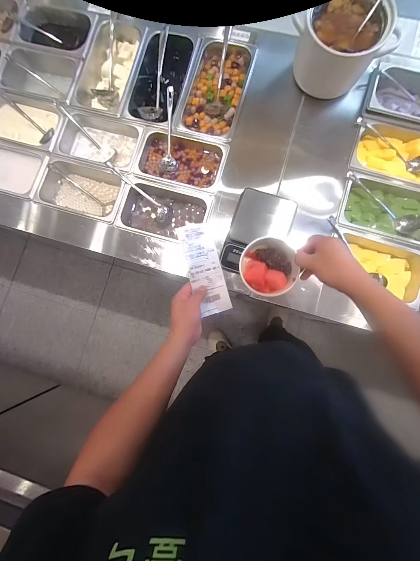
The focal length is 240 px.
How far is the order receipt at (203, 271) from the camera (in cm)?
51.0
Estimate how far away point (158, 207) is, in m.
0.669
